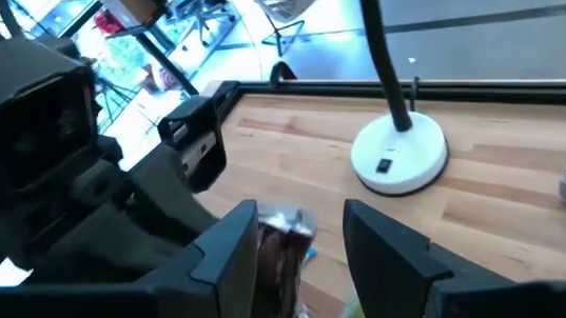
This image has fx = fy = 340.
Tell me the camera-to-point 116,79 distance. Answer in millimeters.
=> 3152
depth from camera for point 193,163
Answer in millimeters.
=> 200
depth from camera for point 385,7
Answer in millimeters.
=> 2306
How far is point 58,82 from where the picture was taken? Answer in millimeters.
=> 124
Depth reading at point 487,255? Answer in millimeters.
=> 362
